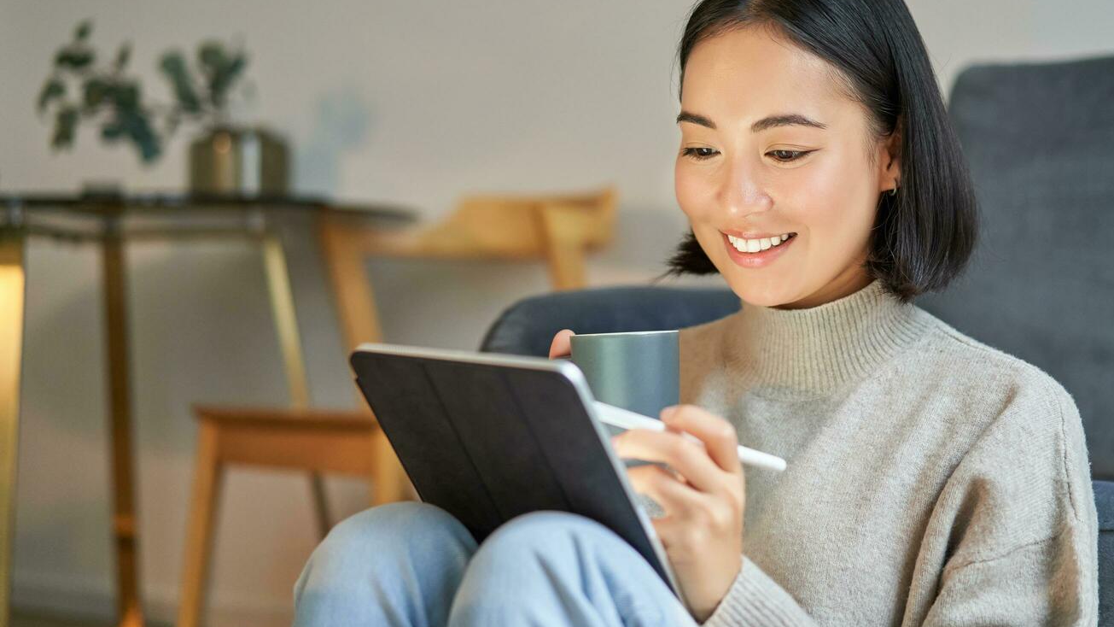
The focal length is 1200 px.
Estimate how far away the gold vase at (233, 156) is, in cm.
212.3
